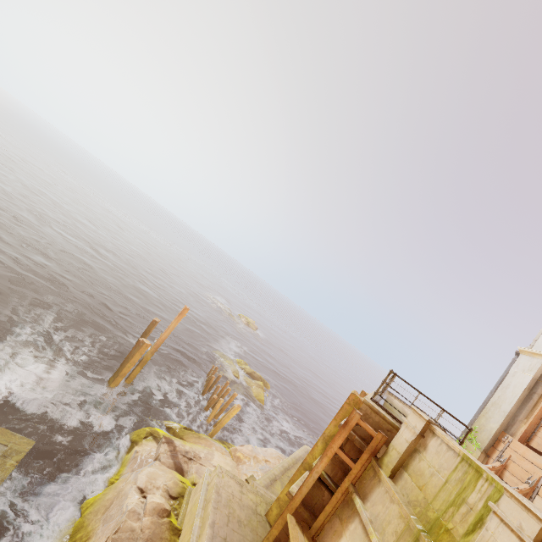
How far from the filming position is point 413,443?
5.91 metres

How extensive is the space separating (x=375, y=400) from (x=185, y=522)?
6.82m

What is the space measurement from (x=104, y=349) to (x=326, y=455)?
16340mm

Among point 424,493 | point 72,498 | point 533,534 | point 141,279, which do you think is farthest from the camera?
point 141,279

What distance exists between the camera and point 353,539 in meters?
5.65

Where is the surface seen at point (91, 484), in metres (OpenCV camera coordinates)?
(-6.34, 7.56, 9.59)

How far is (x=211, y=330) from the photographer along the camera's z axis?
3641cm

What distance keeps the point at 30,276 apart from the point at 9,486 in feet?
51.8

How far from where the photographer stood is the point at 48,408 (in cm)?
1142

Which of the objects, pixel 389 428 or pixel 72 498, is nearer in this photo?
pixel 389 428

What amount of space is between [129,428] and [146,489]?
5.45m

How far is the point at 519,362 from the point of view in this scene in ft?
33.9

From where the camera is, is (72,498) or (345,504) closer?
(345,504)

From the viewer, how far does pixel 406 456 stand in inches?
232

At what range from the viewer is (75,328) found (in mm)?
17641

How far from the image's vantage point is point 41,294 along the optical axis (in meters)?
18.5

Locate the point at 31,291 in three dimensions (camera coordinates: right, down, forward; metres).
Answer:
(-15.92, 1.38, 18.03)

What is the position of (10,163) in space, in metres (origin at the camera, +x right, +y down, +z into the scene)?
(-44.20, -18.18, 46.00)

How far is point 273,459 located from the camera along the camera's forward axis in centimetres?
1350

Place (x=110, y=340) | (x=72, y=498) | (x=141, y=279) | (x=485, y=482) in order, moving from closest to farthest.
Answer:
1. (x=485, y=482)
2. (x=72, y=498)
3. (x=110, y=340)
4. (x=141, y=279)

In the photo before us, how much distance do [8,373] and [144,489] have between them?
764cm

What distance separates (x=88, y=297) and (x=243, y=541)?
70.2 feet
